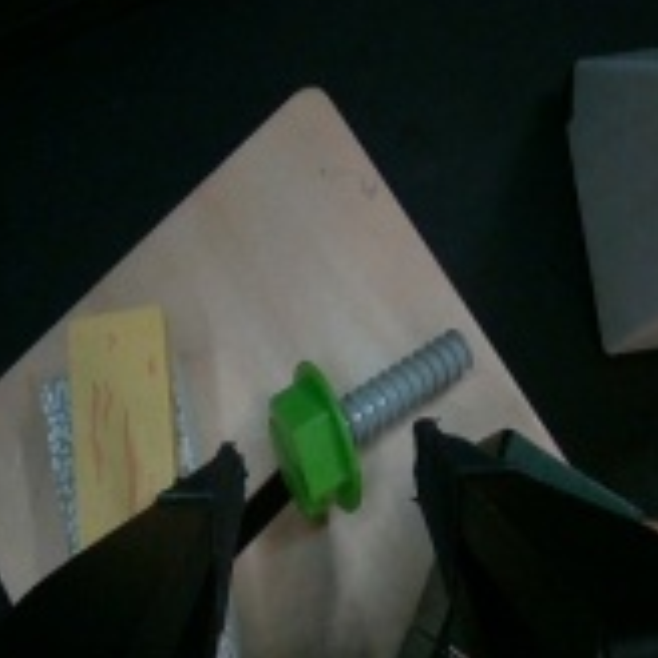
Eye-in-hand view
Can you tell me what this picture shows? A dark two-fingered gripper is over a light wooden board holding a toy-like bolt with a green head and grey threaded shaft, beside a yellow block with reddish marks.
What distance is the point at (278, 166) from the camera at? 214 mm.
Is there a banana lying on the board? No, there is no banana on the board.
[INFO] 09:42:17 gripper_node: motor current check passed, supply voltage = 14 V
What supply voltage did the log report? 14 V
The tan wooden panel at (194, 310) nearer to the lens than the green screw at (310, 431)? Reply YES or NO. NO.
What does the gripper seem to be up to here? Reaching to grasp the bolt
Which of the point at (14, 579) and the point at (34, 210) is the camera farther from? The point at (34, 210).
